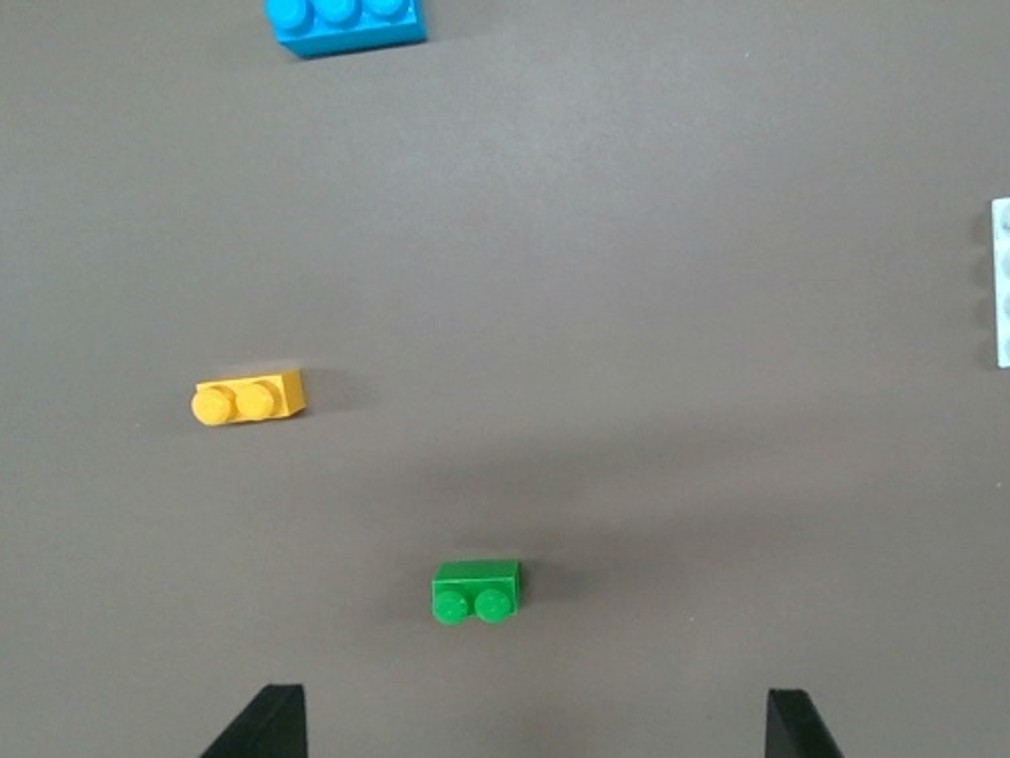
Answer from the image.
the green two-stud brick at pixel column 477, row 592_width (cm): 4.5
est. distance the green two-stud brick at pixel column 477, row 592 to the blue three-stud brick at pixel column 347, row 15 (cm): 40.7
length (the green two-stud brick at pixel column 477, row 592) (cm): 6.5
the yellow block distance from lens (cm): 54.0
